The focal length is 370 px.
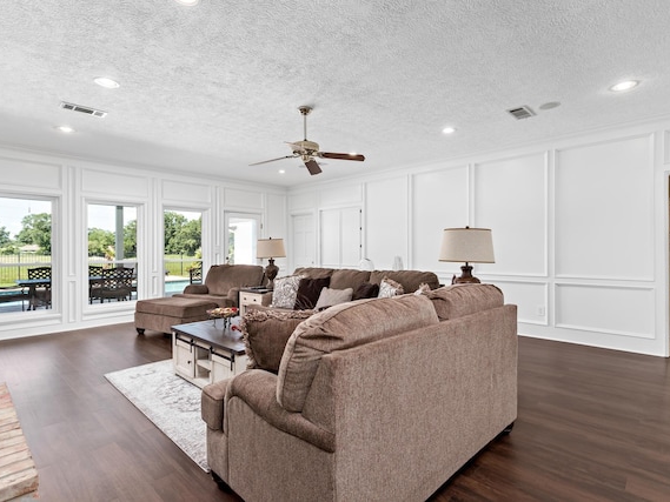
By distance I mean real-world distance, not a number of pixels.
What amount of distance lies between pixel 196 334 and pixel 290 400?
2.18m

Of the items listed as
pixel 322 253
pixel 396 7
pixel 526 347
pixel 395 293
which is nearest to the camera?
pixel 396 7

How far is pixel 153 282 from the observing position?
21.1 feet

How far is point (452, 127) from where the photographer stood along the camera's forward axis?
4385 mm

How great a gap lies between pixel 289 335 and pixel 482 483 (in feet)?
4.09

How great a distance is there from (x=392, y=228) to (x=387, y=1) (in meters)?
4.66

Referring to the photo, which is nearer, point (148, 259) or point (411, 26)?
point (411, 26)

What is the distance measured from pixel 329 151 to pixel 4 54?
359 cm

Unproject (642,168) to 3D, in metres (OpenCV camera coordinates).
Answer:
(3.47, -0.93, 4.13)

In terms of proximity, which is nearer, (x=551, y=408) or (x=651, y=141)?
(x=551, y=408)

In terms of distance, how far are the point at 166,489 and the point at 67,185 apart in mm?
5296

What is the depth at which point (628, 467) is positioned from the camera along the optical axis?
1971 mm

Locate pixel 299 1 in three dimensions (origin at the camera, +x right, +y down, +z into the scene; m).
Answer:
(-0.20, -1.44, 2.15)

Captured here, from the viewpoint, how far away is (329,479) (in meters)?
1.28

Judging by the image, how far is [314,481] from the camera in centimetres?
133

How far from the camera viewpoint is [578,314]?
15.0 feet

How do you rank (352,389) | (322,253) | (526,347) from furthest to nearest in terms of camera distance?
(322,253) > (526,347) > (352,389)

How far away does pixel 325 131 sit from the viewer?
4.52m

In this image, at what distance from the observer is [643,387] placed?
3102mm

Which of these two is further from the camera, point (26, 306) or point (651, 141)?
point (26, 306)

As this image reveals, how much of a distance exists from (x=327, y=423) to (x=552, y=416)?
2.11 meters

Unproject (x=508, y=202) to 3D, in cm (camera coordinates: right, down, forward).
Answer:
(243, -68, 517)

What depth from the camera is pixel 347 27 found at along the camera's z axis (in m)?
2.39
